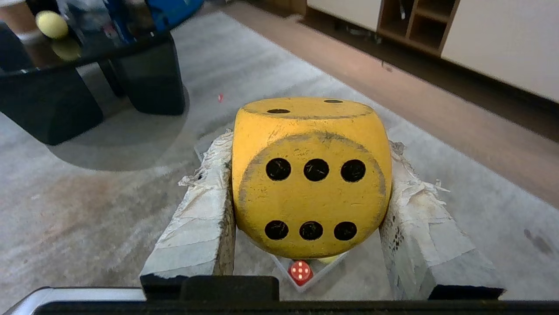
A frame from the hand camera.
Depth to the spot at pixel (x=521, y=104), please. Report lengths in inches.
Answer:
46.5in
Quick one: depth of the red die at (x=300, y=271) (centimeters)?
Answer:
67.7cm
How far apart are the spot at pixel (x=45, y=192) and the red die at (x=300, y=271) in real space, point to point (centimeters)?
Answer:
92.5cm
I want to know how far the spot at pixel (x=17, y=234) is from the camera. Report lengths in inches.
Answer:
33.9in
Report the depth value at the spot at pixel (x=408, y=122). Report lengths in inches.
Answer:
44.4in
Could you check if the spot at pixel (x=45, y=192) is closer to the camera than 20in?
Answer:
no
